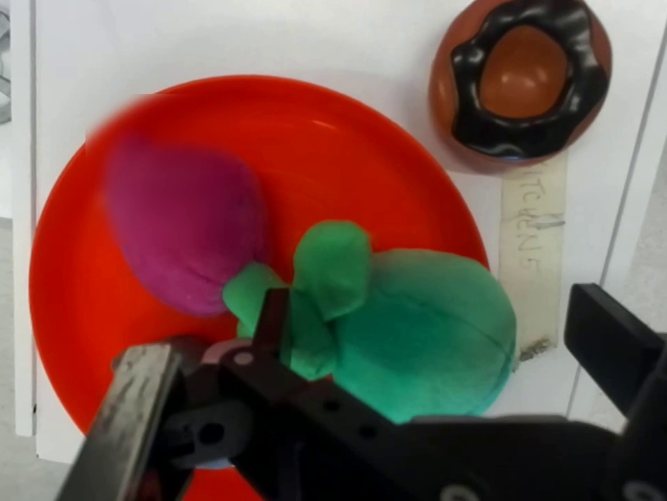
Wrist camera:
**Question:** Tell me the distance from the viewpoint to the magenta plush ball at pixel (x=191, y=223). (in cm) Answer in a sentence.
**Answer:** It's about 17.2 cm away.

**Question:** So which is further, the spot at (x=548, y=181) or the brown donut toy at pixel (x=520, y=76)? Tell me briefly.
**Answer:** Farther: the spot at (x=548, y=181)

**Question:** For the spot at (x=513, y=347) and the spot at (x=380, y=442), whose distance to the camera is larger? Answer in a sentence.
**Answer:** The spot at (x=513, y=347) is deeper.

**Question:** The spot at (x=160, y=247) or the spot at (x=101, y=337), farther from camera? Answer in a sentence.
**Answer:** The spot at (x=101, y=337) lies farther out.

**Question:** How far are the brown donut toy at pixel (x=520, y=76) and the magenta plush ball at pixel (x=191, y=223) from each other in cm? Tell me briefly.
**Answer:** 12.1 cm or so.

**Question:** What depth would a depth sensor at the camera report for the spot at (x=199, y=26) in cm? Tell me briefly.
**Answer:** Roughly 20.2 cm from the viewpoint.

